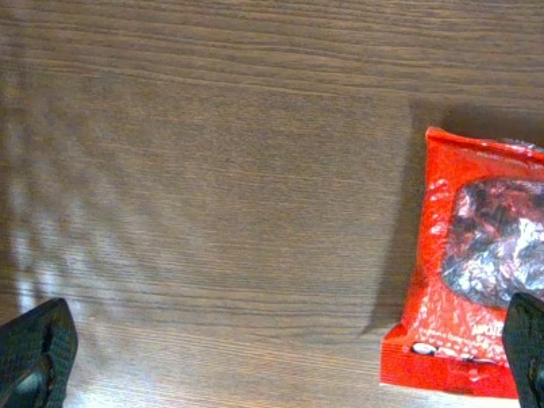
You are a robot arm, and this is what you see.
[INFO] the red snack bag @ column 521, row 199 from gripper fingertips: 0.20 m
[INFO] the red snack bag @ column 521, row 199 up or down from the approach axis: down
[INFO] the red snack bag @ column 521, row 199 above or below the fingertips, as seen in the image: above
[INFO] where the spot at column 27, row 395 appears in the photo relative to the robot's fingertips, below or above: below
